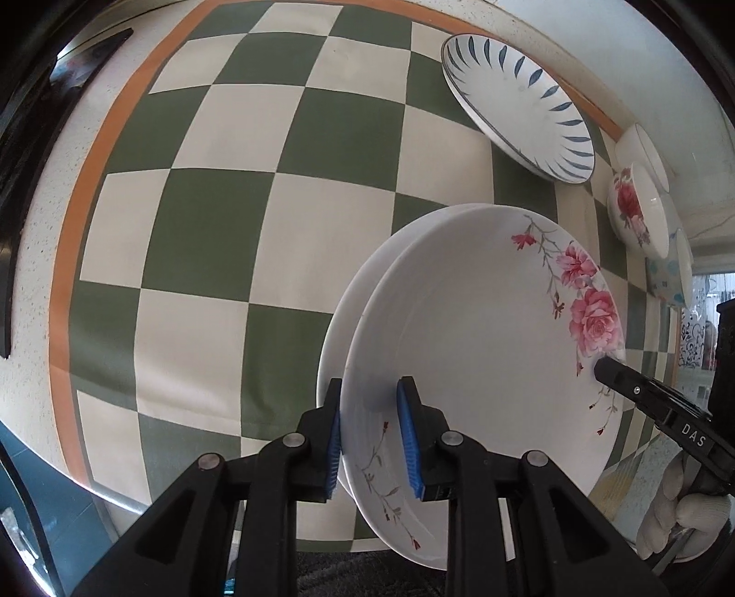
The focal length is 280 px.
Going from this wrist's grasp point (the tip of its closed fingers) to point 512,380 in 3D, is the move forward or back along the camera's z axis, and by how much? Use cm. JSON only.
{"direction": "forward", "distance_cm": 2.4}

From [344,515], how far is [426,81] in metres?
0.329

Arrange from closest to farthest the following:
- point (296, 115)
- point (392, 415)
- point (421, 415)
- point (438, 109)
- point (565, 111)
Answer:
point (421, 415)
point (392, 415)
point (296, 115)
point (438, 109)
point (565, 111)

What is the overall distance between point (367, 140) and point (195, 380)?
179mm

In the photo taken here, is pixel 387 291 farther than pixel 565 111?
No

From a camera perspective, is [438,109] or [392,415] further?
[438,109]

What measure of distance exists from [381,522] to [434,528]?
3.5 centimetres

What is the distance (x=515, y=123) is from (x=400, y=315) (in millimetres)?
215

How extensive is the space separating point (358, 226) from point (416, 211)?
0.038m

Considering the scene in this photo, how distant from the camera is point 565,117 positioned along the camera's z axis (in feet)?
0.645

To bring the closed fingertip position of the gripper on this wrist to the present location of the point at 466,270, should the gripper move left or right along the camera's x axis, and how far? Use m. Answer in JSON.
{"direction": "right", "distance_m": 0.047}

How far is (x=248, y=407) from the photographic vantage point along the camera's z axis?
5.59 inches

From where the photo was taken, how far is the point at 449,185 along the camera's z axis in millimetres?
169

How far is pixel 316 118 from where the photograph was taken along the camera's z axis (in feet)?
0.488

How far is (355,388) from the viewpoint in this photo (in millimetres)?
103

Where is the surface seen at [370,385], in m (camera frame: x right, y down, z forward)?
(-0.001, 0.029, 0.114)

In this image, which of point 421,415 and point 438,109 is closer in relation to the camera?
point 421,415

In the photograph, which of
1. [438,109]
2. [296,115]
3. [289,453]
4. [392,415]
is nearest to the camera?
[289,453]

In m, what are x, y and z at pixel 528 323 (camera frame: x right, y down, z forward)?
(0.094, 0.005, 0.153)

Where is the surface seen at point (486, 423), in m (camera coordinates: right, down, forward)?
(0.069, 0.065, 0.152)

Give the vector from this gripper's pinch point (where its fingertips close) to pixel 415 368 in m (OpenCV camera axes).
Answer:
(0.021, -0.009, 0.007)

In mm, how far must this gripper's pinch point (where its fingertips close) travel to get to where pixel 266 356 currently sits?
60

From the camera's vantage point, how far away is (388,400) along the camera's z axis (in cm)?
12.4

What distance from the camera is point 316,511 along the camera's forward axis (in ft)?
0.500

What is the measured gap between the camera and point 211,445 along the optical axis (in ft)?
0.444

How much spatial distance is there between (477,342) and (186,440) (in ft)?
0.596

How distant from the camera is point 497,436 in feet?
0.504
